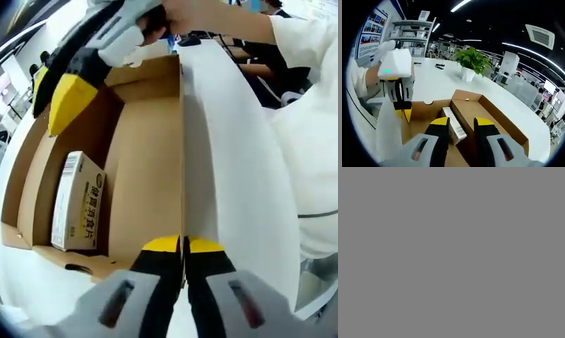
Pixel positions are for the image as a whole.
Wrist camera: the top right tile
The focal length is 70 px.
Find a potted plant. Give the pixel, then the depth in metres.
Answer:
[472, 62], 0.609 metres

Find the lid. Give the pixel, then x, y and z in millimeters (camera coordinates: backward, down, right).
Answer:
[469, 111], at (-223, 86, 31)

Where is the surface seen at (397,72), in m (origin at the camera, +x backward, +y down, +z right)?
(-0.092, -0.021, -0.108)

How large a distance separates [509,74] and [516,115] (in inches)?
199.25

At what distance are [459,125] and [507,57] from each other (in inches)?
227.76

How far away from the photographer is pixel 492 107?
0.276m

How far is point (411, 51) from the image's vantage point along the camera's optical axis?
1673 mm

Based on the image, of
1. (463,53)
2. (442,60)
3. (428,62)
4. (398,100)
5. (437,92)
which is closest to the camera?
(398,100)

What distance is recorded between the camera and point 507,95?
68.4 centimetres

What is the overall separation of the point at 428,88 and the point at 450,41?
602.3 centimetres

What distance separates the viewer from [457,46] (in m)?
5.417

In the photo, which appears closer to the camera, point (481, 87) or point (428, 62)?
point (481, 87)

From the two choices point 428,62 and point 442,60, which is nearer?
point 428,62

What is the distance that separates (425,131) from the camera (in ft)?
0.594

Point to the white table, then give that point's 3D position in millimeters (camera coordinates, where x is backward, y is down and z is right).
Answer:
(432, 83), at (-487, -8, -186)

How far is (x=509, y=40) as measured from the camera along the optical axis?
8.031 feet

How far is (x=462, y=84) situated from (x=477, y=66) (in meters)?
0.208

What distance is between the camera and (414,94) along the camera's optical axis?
0.324 meters

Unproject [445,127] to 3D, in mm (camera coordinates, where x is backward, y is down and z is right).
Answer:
(-77, 51, -17)

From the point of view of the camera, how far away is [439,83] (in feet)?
1.682

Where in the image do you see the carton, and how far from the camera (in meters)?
[455, 122], 0.186 meters
